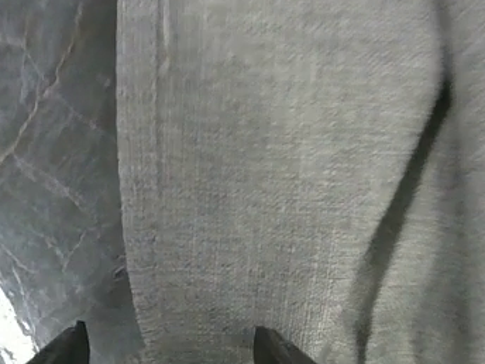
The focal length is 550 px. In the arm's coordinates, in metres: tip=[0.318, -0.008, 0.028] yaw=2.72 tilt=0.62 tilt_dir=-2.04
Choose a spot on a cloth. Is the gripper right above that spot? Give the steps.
Cloth: pixel (454, 281)
Spot straight below the gripper: (170, 339)
Offset right in the picture ≈ 0.075 m
Offset up in the picture ≈ 0.015 m
Picture right, in the arm's axes = (cos(yaw), sin(yaw)) = (cos(2.72), sin(2.72)) = (-0.912, 0.409)
Picture up, in the arm's axes = (-sin(yaw), cos(yaw)) = (-0.409, -0.912)
Move = offset right × picture right + offset up × picture up = 0.075 × (-0.912, 0.409) + 0.015 × (-0.409, -0.912) = (-0.075, 0.017) m
New position = tip + move = (0.318, -0.008) + (-0.075, 0.017) = (0.243, 0.009) m
Distance to move = √((-0.075)² + 0.017²) = 0.077 m
Lined up (within 0.02 m)? 0.077 ≥ 0.02, so no
